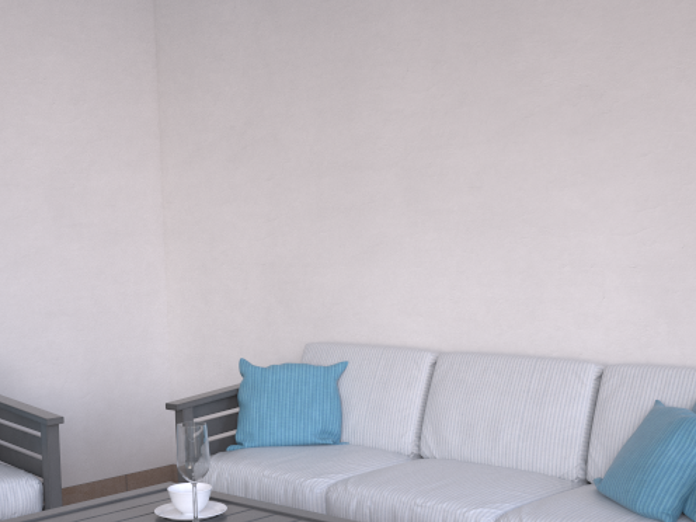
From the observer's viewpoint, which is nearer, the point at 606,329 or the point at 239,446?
the point at 606,329

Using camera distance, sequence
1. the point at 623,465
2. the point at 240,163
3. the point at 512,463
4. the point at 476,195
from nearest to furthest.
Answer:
1. the point at 623,465
2. the point at 512,463
3. the point at 476,195
4. the point at 240,163

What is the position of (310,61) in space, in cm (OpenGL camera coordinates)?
(-16, 84, -520)

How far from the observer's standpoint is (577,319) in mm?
4442

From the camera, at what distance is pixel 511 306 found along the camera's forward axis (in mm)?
4620

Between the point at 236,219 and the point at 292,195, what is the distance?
0.37 meters

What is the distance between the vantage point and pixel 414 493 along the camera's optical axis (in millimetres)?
3972

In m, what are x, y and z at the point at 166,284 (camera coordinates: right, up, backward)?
(-0.87, -0.11, -5.92)

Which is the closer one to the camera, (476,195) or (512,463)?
(512,463)

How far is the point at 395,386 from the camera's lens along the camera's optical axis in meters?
4.68

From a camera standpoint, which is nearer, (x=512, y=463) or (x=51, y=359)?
(x=512, y=463)

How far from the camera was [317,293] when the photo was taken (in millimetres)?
5259

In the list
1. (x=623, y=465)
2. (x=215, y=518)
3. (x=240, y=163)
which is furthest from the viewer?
(x=240, y=163)

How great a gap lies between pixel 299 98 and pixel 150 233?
1093 millimetres

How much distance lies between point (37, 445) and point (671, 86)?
8.33ft

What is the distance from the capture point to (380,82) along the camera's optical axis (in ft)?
16.3

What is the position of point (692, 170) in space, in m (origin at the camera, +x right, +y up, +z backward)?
(1.09, 0.29, -4.13)

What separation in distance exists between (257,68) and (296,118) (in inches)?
13.0

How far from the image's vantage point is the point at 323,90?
5.17 meters

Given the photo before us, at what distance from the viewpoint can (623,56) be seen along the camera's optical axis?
4.26m

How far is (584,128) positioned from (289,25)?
4.88ft

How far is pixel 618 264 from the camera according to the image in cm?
432

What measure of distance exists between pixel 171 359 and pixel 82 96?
133 centimetres
